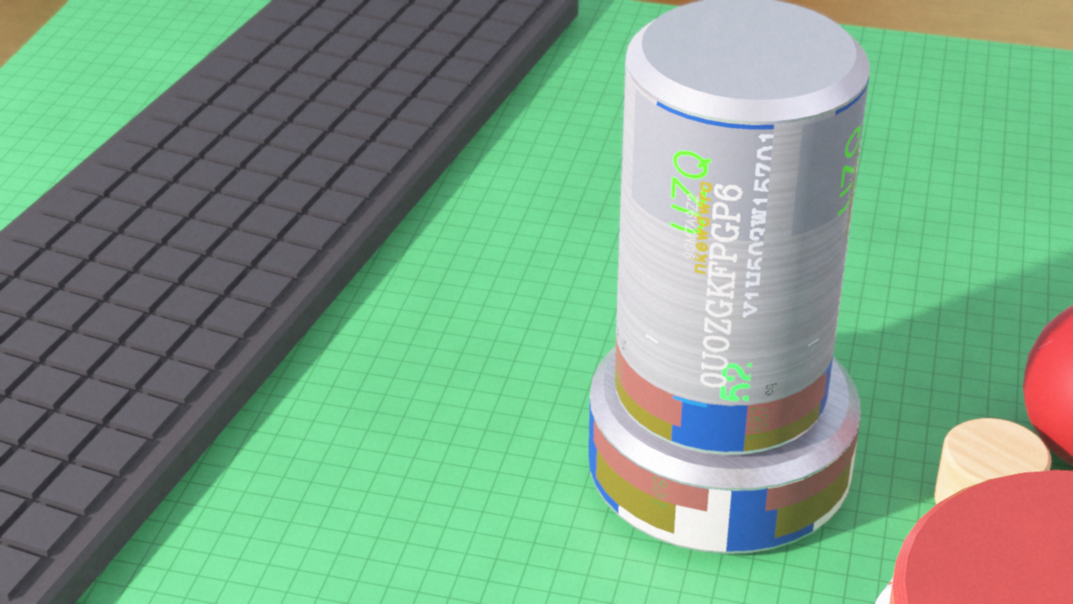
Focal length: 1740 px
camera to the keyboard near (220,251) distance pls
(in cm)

About 63.9 cm from the camera.

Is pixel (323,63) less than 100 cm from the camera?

Yep

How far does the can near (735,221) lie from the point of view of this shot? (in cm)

I'd say 46.7 cm.

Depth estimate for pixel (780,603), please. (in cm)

52.1 cm, roughly.

